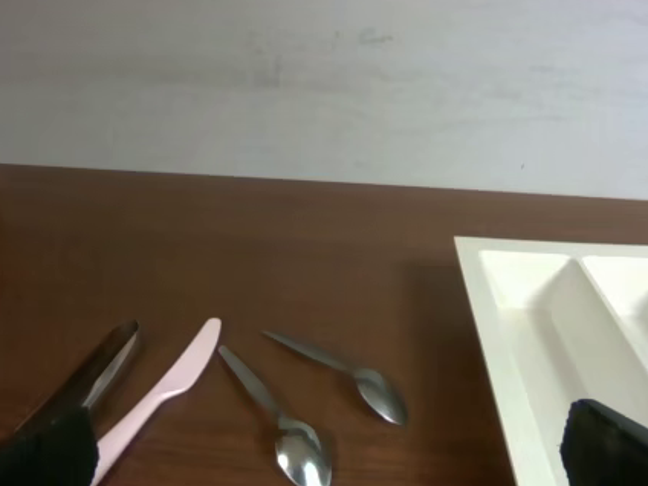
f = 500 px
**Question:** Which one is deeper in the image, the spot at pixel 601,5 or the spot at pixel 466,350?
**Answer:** spot at pixel 601,5

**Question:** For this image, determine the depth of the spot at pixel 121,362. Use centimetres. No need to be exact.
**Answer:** 34

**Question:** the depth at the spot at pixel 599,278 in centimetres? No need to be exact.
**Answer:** 39

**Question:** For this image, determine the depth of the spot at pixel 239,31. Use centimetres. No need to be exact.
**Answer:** 56

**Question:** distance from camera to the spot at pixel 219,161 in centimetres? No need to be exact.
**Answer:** 63

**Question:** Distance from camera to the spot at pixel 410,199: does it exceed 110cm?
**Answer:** No.

